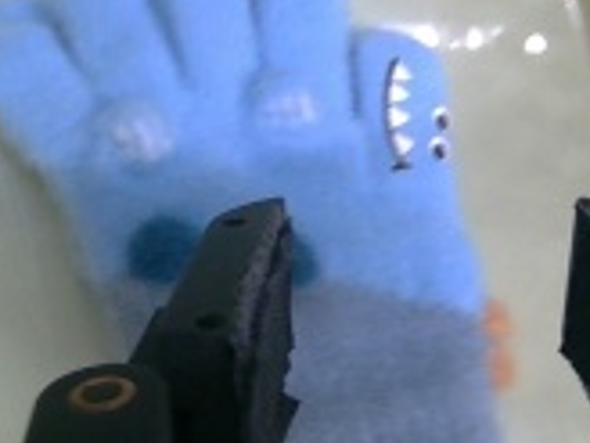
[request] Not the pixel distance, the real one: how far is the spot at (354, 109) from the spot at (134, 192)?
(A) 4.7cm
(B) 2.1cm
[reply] A
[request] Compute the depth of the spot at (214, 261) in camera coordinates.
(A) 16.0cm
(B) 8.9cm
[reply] B
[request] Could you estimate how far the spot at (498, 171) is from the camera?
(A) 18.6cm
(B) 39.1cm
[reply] A
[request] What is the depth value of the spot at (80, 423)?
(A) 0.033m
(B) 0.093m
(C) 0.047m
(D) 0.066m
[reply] D
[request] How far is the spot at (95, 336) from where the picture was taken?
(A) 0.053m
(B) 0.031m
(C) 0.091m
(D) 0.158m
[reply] D
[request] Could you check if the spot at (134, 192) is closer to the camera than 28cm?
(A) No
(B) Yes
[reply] B
